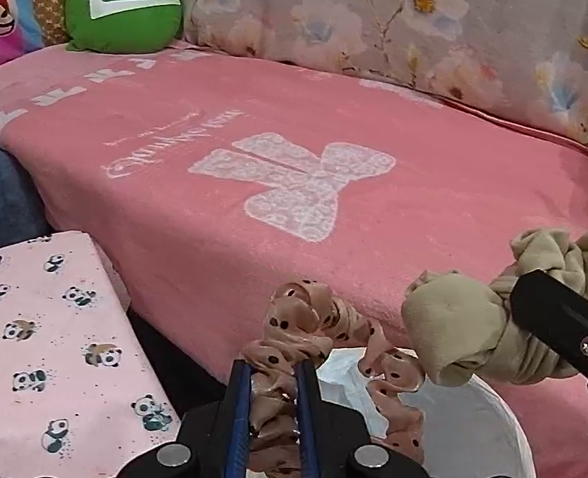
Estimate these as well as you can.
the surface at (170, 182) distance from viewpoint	0.513 m.
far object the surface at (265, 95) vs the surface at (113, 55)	The surface at (113, 55).
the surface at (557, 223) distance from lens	0.537 m.
